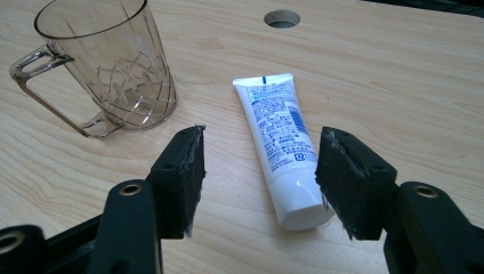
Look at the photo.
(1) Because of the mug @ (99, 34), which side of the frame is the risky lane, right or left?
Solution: left
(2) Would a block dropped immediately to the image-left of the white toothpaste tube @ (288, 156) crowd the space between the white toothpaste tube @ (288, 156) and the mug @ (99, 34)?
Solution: yes
